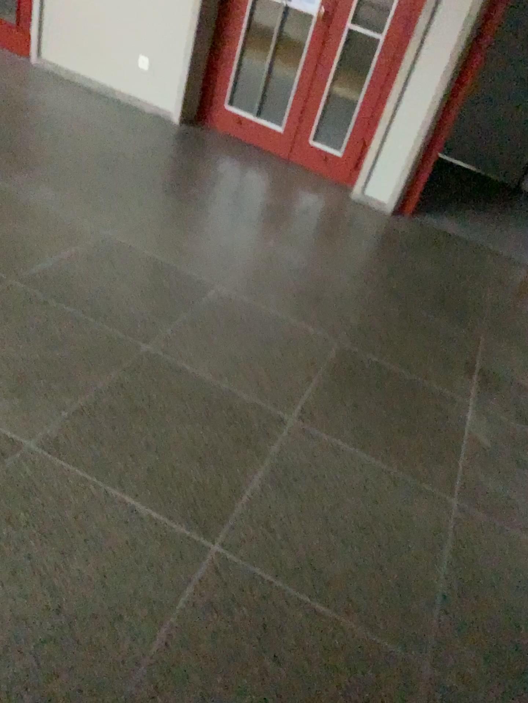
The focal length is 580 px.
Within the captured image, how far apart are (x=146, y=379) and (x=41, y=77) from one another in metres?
3.89

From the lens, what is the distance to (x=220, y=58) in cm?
478

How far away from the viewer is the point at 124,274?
283 centimetres

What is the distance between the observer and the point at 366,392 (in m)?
2.59

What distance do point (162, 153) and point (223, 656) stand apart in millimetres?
3653

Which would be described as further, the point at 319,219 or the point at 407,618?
the point at 319,219

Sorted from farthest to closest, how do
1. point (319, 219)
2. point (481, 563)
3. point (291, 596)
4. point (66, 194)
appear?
1. point (319, 219)
2. point (66, 194)
3. point (481, 563)
4. point (291, 596)

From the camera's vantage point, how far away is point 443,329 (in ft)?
10.8

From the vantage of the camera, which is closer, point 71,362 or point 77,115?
point 71,362

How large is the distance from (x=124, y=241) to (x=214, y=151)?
1914 millimetres

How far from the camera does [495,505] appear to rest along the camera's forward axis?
87.0 inches

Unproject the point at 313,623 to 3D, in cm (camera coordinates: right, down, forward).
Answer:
(14, 79, 163)

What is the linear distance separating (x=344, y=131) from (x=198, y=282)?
2.34m

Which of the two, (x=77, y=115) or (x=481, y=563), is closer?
(x=481, y=563)

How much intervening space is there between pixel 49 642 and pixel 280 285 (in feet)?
7.03

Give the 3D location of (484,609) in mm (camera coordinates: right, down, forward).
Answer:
(692, 833, 1821)

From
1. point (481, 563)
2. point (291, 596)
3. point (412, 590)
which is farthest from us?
point (481, 563)

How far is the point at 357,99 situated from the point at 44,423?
3.62 m

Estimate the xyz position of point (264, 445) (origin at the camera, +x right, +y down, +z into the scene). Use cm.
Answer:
(0, 37, 215)

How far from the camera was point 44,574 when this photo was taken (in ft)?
5.06

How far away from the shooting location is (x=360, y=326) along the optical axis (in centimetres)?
305

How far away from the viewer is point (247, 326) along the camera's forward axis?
277 cm

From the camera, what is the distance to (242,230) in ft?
11.8
